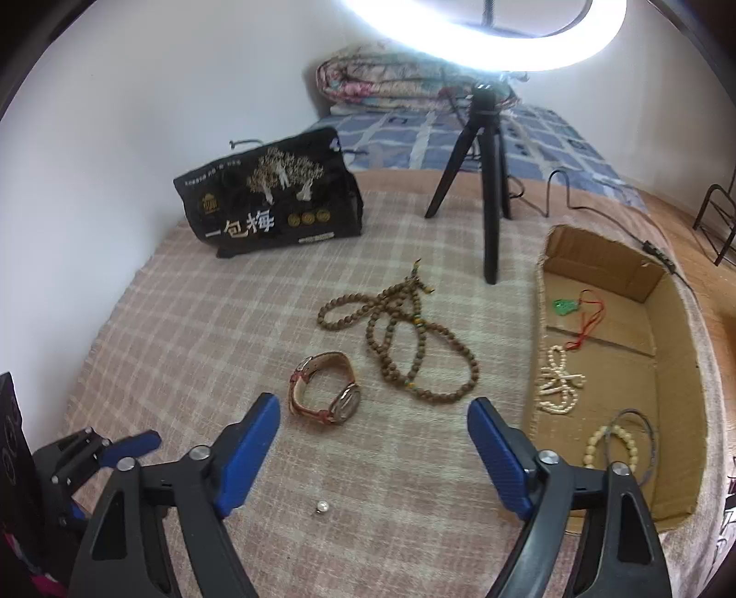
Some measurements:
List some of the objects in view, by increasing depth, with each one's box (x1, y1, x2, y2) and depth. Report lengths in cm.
1. black tripod: [425, 84, 511, 284]; 20.5 cm
2. brown leather wristwatch: [288, 351, 361, 424]; 20.8 cm
3. green pendant: [553, 299, 579, 316]; 23.3 cm
4. brown wooden bead necklace: [317, 260, 479, 402]; 26.2 cm
5. black snack bag: [174, 127, 363, 258]; 30.2 cm

